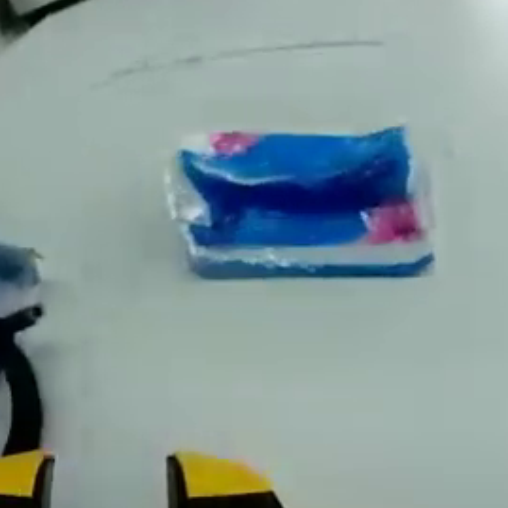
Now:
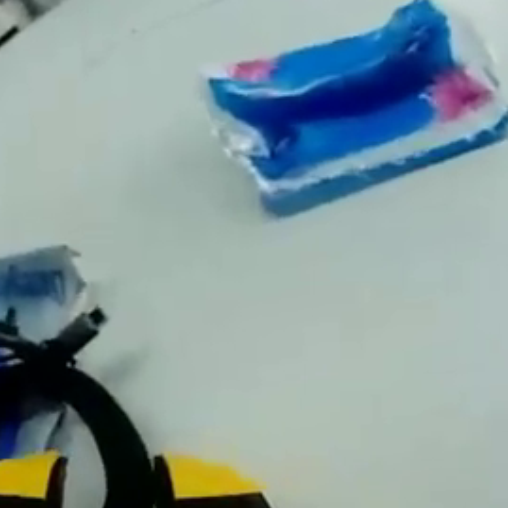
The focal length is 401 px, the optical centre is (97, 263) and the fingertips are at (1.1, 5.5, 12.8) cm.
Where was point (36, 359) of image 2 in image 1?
out of view
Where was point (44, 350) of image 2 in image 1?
out of view
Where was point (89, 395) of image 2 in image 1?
[19, 368]
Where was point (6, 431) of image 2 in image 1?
out of view
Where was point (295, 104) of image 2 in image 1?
[246, 191]
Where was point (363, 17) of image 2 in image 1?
[373, 116]
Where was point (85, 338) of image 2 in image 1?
[25, 324]
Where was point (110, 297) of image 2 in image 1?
[54, 297]
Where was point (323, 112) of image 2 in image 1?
[272, 202]
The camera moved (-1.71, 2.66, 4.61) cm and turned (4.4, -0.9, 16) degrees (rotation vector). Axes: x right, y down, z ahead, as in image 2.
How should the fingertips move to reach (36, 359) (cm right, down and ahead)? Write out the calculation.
Same point in image 1: out of view, so can't triangulate
Estimated depth ≈ 15.4 cm
Right of the camera = (x - centre x) * depth / focal length = (36 - 97) * 15.4 / 401 = -2.3 cm
Down from the camera = (y - centre y) * depth / focal length = (359 - 263) * 15.4 / 401 = 3.7 cm
From the fingertips = (right, down, depth) - fingertips = (-2.3, 3.7, 15.4) - (1.1, 5.5, 12.8) = (-3.4, -1.8, 2.6) cm
Between the fingers? no
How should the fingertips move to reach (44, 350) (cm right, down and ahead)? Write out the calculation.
Same point in image 1: out of view, so can't triangulate
Estimated depth ≈ 15.2 cm
Right of the camera = (x - centre x) * depth / focal length = (44 - 97) * 15.2 / 401 = -2.0 cm
Down from the camera = (y - centre y) * depth / focal length = (350 - 263) * 15.2 / 401 = 3.3 cm
From the fingertips = (right, down, depth) - fingertips = (-2.0, 3.3, 15.2) - (1.1, 5.5, 12.8) = (-3.1, -2.2, 2.4) cm
Between the fingers? no
